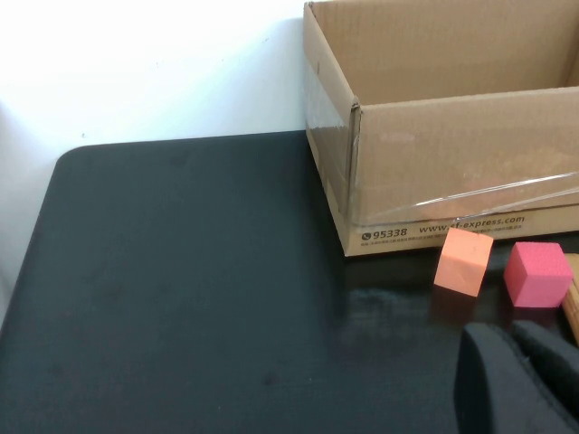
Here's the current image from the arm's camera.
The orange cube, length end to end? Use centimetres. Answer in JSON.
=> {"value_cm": 5.0}
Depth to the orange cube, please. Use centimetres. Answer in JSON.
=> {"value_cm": 42.6}
